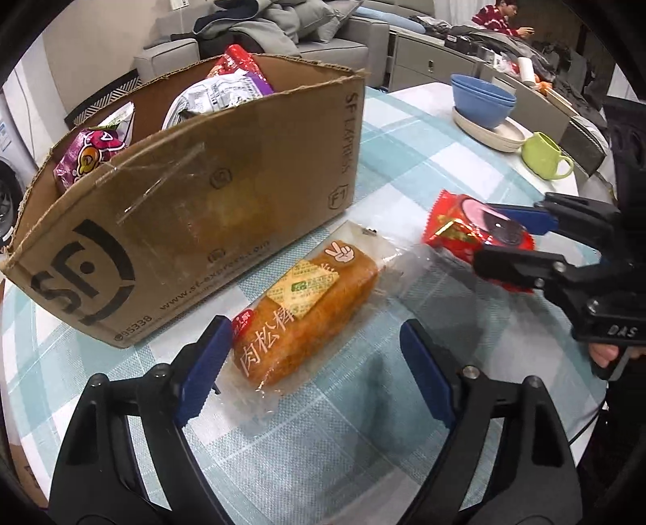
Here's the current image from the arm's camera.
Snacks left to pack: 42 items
1. Let me know the depth of the bread pack located at column 307, row 307. Use centimeters.
About 12 cm from the camera.
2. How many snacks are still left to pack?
42 items
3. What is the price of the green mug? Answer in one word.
Unknown
4. Could you check which is nearer to the camera, the surface at column 313, row 190 or the cardboard box located at column 226, row 210?
The cardboard box located at column 226, row 210 is closer.
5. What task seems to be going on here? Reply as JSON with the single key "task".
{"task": "packing snacks into or unpacking them from a cardboard box"}
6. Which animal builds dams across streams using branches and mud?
The beaver
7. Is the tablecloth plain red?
No, it's blue and white checked.
